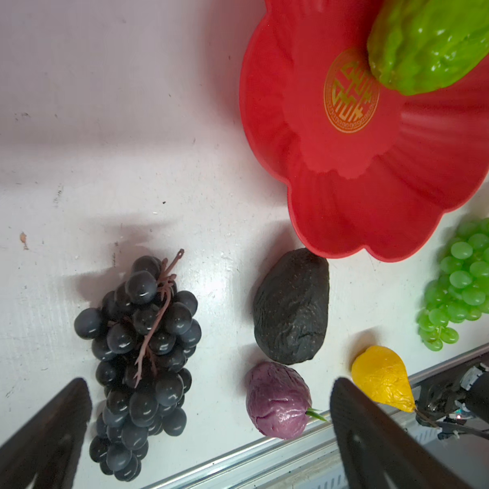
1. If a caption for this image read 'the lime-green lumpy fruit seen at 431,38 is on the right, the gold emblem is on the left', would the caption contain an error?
no
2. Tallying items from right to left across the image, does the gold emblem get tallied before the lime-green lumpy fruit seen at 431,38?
no
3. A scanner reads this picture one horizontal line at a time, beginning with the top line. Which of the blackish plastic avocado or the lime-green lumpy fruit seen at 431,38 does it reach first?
the lime-green lumpy fruit
